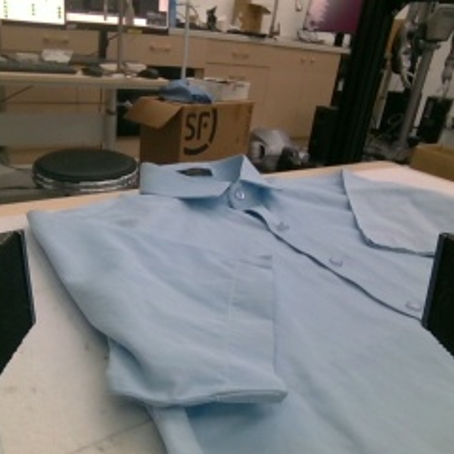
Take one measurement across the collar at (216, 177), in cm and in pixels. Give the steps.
Real span ≈ 13.8 cm
Edge pixels: (140, 183), (259, 174)
Span in pixels = √((259 − 140)² + (183 − 174)²) = 119 px
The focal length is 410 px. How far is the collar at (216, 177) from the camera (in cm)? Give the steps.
Distance = focal length × real span ÷ span in pixels = 410 × 13.8 ÷ 119 = 47.5 cm
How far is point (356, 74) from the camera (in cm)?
138.6
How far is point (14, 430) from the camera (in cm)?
18.3
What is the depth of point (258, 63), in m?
3.064
